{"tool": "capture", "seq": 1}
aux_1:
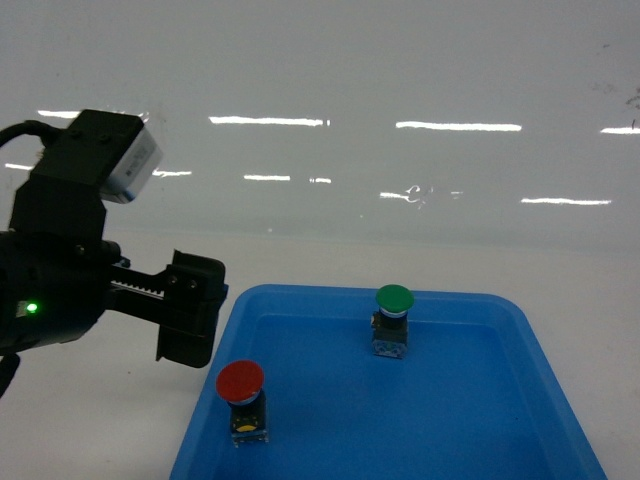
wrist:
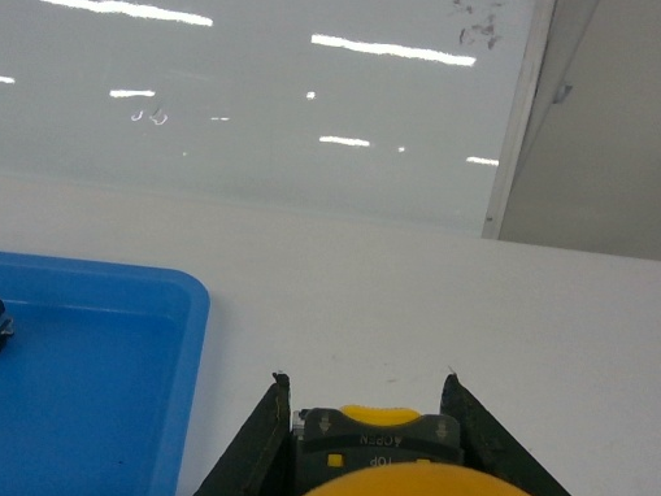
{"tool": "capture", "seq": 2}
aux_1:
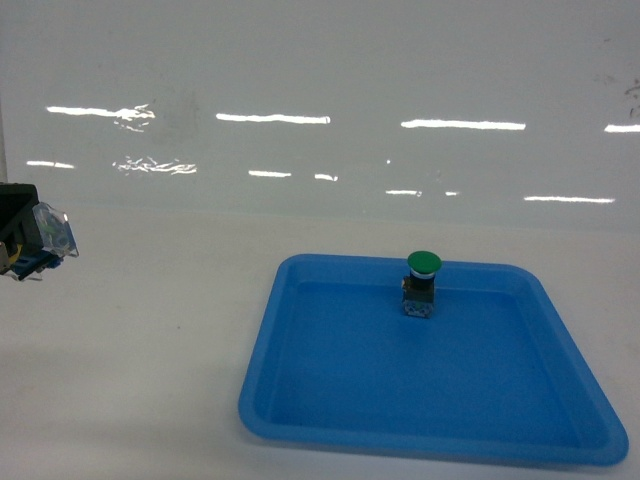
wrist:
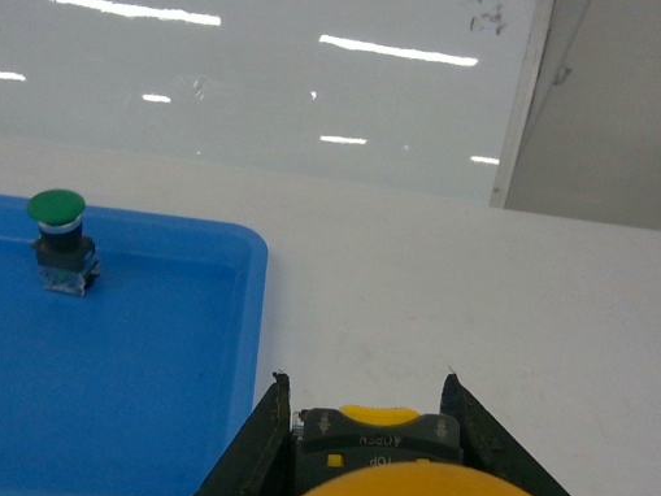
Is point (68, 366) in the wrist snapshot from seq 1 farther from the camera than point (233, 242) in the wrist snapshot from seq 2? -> No.
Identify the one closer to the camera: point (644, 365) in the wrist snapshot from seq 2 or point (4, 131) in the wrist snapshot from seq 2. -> Point (644, 365) in the wrist snapshot from seq 2.
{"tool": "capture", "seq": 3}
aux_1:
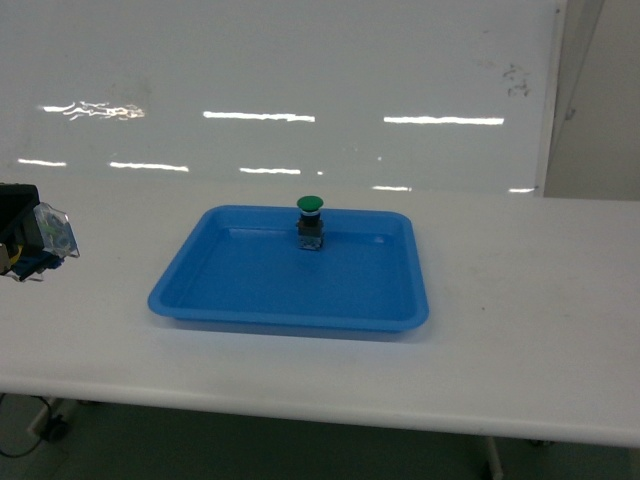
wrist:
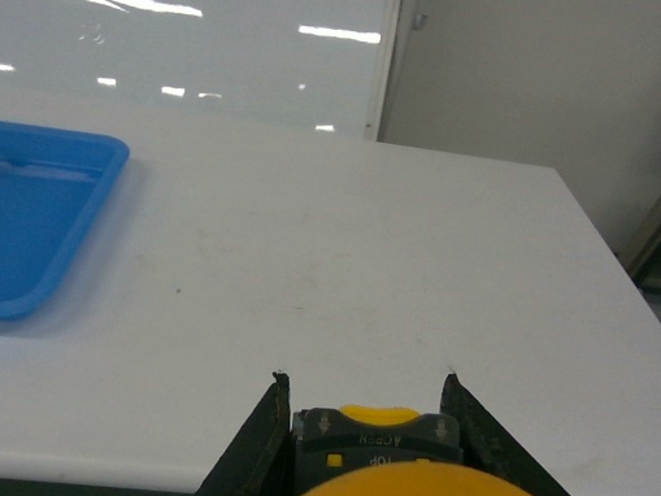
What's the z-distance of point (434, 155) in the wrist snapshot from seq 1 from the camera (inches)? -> Roughly 22.3 inches.
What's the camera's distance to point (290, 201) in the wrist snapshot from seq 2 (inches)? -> Roughly 22.3 inches.
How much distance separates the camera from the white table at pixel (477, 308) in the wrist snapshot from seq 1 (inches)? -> Roughly 18.7 inches.
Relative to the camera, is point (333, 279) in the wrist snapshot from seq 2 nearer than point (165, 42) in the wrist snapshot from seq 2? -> Yes.
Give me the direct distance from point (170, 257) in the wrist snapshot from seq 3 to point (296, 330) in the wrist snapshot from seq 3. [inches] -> Roughly 5.3 inches.
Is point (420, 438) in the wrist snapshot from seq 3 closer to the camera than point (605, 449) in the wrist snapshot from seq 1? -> Yes.
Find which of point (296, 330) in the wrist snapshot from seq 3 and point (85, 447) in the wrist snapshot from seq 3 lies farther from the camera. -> Point (296, 330) in the wrist snapshot from seq 3.
